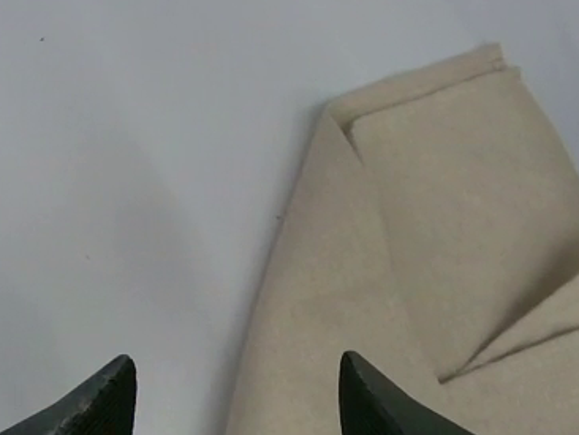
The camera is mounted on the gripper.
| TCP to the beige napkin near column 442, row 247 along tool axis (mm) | 156 |
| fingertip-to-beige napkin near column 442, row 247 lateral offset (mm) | right: 116 |
